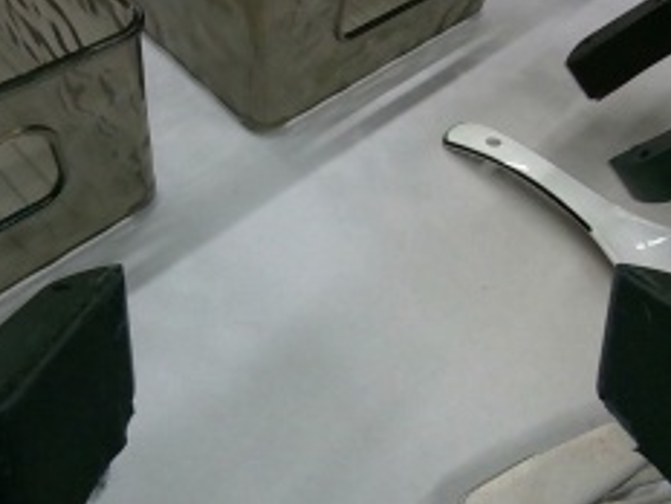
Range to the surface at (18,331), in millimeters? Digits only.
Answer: 76
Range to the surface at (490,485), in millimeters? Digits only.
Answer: 177
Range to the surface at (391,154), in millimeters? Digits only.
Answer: 255
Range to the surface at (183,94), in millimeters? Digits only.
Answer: 256
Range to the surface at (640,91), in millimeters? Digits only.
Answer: 302
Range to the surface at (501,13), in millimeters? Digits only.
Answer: 320
